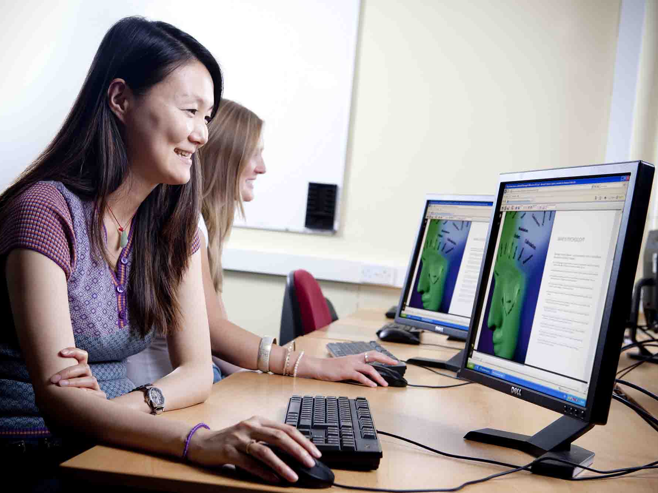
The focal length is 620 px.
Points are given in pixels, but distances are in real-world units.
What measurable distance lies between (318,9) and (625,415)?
122 inches

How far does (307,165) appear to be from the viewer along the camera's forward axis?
3.80m

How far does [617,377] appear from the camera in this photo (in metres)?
1.86

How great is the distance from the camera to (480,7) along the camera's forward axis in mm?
3669

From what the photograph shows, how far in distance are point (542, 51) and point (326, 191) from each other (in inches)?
59.2

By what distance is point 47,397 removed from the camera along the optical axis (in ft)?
3.40

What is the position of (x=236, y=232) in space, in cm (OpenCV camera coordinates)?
(-58, -9, 388)

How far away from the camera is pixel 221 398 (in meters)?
1.25

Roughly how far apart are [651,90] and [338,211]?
6.29 feet

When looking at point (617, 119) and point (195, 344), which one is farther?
point (617, 119)

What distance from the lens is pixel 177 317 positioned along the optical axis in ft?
4.52

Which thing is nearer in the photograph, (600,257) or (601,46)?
(600,257)

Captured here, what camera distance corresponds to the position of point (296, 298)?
2548mm

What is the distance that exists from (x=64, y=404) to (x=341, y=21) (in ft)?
10.6

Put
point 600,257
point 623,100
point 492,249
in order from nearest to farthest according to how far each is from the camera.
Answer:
point 600,257, point 492,249, point 623,100

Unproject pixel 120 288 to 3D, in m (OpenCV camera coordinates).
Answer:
(-0.44, 0.09, 1.30)

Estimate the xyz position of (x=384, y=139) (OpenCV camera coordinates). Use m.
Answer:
(0.33, -0.65, 3.76)

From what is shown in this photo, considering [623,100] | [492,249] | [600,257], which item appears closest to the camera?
[600,257]

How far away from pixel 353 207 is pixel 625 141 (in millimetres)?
1599

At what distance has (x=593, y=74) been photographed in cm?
361

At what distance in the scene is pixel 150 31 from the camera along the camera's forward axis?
4.38 feet

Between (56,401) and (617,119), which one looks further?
(617,119)

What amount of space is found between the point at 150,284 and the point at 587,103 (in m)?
3.09
